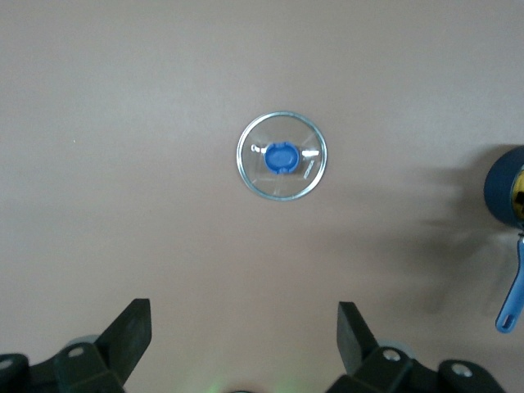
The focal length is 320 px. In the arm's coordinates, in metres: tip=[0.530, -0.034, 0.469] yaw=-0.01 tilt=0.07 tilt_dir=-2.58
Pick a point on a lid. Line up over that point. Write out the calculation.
Lid: at (281, 151)
Going straight down, the gripper lands at: (274, 201)
Gap right in the picture ~ 0.017 m
Gap up in the picture ~ 0.096 m
Picture right, in the arm's axes = (cos(yaw), sin(yaw)) = (cos(-0.01), sin(-0.01)) = (1.000, -0.010)
Picture up, in the arm's axes = (-sin(yaw), cos(yaw)) = (0.010, 1.000)
Move = gap right * picture right + gap up * picture up = 0.017 * (1.000, -0.010) + 0.096 * (0.010, 1.000) = (0.018, 0.096) m
Target = tip + move = (0.530, -0.034) + (0.018, 0.096) = (0.548, 0.062) m
Length of the move = sqrt(0.018**2 + 0.096**2) = 0.098 m
Already lined up (within 0.02 m)? 0.098 >= 0.02, so no
